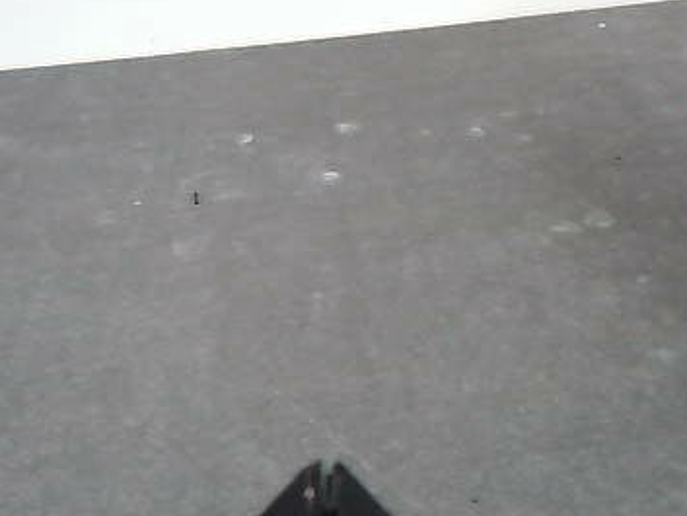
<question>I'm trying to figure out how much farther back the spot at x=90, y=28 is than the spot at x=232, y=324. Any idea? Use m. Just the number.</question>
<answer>0.321</answer>
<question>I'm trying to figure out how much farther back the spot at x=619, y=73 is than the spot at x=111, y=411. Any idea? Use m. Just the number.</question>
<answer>0.282</answer>
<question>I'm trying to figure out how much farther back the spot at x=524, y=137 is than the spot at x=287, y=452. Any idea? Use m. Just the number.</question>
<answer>0.226</answer>
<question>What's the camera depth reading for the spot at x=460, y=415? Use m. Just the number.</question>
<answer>0.314</answer>
